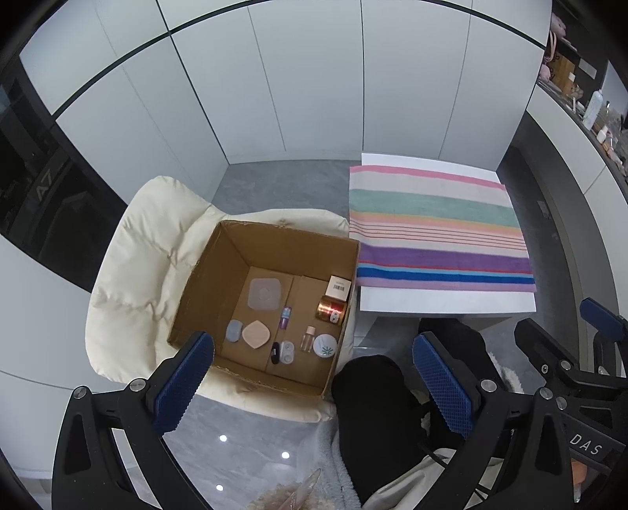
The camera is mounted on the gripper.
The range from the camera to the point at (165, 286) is 516 millimetres.
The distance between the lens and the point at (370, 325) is 703 millimetres.
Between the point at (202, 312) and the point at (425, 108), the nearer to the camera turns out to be the point at (202, 312).
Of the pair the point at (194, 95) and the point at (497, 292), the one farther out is the point at (194, 95).
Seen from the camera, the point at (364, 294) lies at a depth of 548 millimetres.
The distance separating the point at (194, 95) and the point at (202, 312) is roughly 1210 millimetres.
